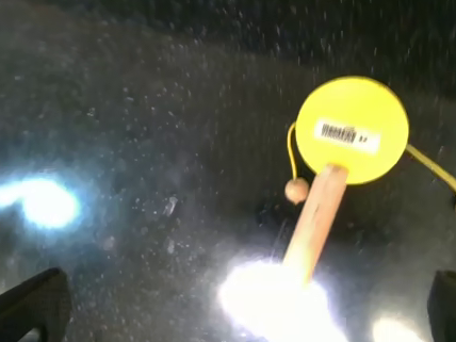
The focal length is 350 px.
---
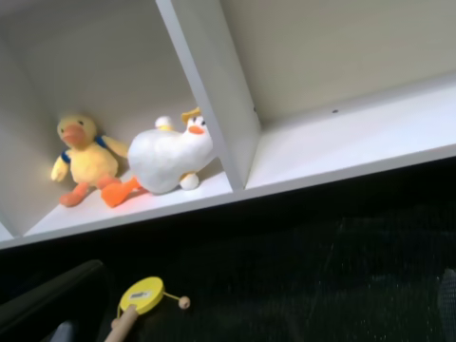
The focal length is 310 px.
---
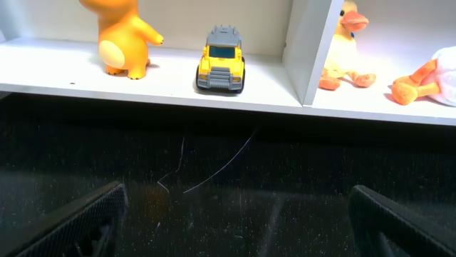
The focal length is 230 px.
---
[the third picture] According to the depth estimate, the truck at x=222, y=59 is 28.4 cm from the camera.
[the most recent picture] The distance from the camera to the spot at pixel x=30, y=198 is 26.5 cm.
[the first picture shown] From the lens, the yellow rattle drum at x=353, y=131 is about 15.8 cm away.
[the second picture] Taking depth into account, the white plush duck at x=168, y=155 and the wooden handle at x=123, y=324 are 18.0 cm apart.
